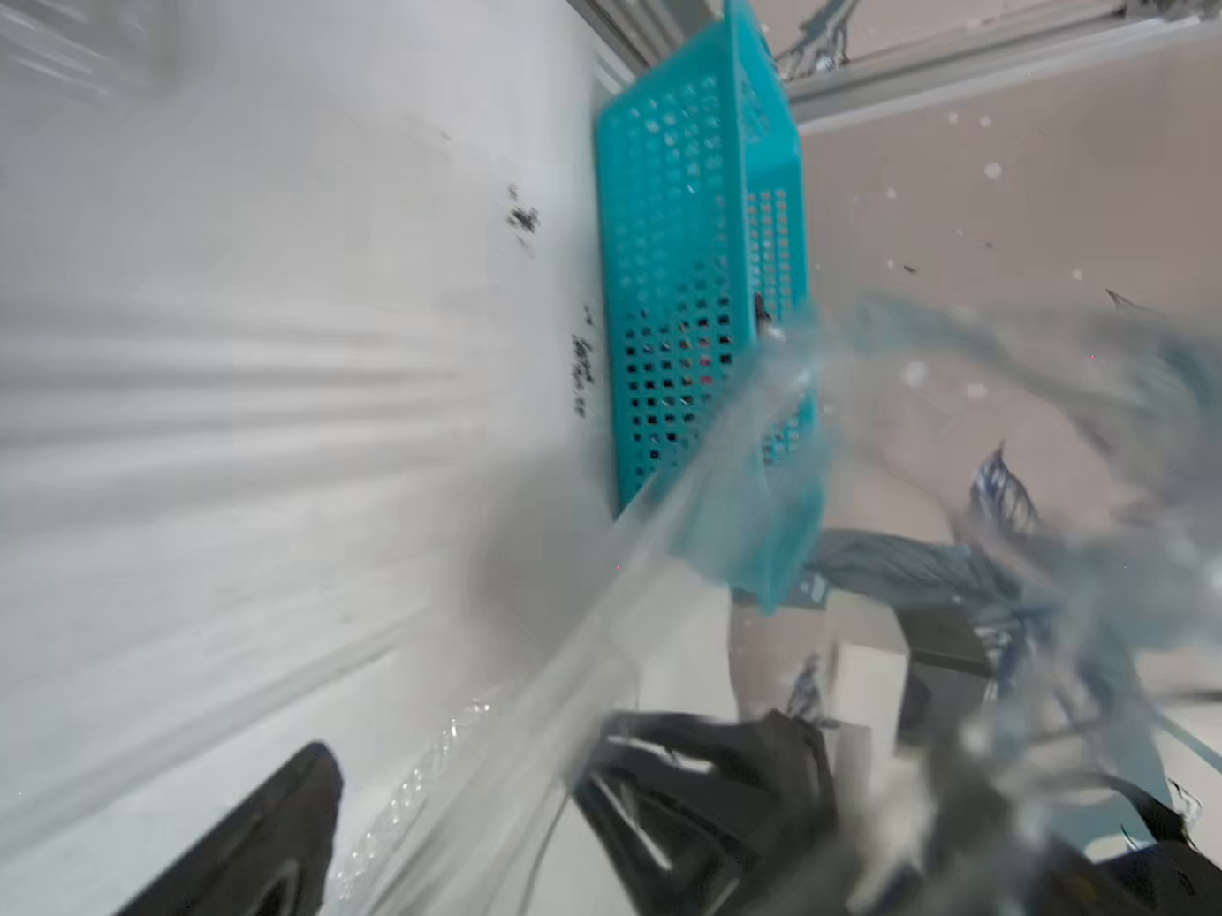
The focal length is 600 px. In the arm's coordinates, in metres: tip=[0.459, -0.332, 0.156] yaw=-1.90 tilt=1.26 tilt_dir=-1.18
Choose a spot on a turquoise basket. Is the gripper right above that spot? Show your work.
Turquoise basket: at (702, 172)
Where the gripper would land: (127, 695)
Offset right in the picture ≈ 0.205 m
Offset up in the picture ≈ 0.237 m
Picture right, in the arm's axes = (cos(yaw), sin(yaw)) = (cos(-1.90), sin(-1.90)) = (-0.323, -0.946)
Picture up, in the arm's axes = (-sin(yaw), cos(yaw)) = (0.946, -0.323)
Move = offset right * picture right + offset up * picture up = 0.205 * (-0.323, -0.946) + 0.237 * (0.946, -0.323) = (0.158, -0.270) m
New position = tip + move = (0.459, -0.332) + (0.158, -0.270) = (0.617, -0.602) m
Length of the move = sqrt(0.158^2 + (-0.270)^2) = 0.313 m
Lined up (within 0.02 m)? 0.313 >= 0.02, so no
